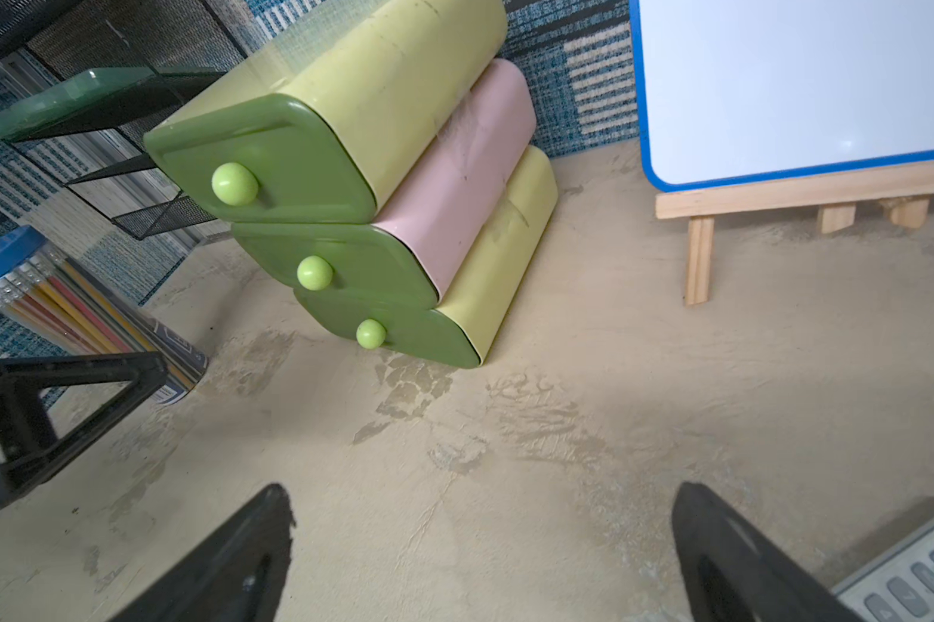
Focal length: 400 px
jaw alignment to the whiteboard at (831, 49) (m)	0.175 right, then 0.095 up
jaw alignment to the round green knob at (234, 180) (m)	0.149 left, then 0.031 up
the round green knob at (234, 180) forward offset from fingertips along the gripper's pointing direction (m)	0.172
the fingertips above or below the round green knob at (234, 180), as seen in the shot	below
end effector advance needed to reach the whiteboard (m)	0.171
